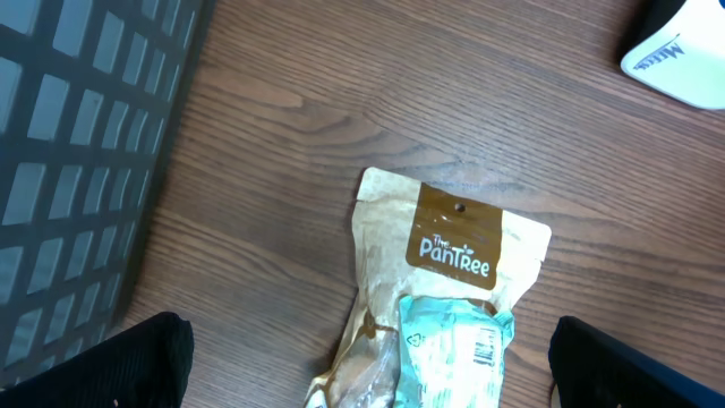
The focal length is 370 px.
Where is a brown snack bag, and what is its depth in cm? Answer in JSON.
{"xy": [444, 247], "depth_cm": 25.8}
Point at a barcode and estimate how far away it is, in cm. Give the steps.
Pixel: (484, 349)
Endpoints: (483, 363), (486, 327)
Apparent span = √((486 - 483)² + (363 - 327)²) = 36 px
Real span ≈ 2.3 cm
Distance from the camera = focal length · real span / apparent span = 370 · 2.3 / 36 = 23.6 cm
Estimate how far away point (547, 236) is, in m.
0.288
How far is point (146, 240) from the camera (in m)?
0.292
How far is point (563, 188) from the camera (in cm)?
28.8
